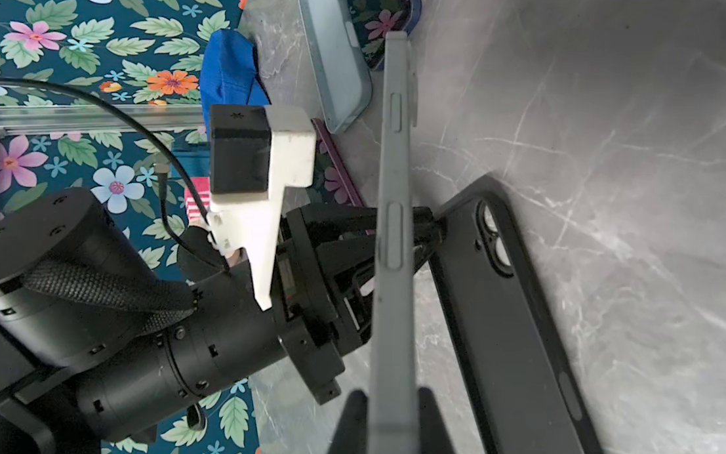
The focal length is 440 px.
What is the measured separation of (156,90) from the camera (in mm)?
820

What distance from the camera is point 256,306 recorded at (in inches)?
9.27

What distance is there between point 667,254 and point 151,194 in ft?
3.035

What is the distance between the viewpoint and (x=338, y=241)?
9.95 inches

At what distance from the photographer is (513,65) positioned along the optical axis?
0.210 m

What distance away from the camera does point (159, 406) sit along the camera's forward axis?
0.239 meters

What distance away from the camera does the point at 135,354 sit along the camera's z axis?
23.8 centimetres

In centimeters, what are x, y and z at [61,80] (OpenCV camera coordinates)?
(-50.4, -23.4, 73.7)

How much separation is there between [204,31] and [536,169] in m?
0.628

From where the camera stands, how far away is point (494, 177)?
0.234m

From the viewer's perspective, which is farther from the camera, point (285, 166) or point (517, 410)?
point (517, 410)

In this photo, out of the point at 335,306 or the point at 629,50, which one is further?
the point at 335,306

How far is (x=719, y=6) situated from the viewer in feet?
0.428

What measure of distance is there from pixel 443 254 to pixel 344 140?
155mm

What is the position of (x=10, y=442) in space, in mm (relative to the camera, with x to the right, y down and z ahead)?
(-158, 89, 223)

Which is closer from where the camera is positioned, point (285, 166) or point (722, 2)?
point (722, 2)

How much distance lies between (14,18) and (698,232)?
2.568ft

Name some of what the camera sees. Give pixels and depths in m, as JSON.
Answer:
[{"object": "phone case", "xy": [519, 357], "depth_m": 0.240}]
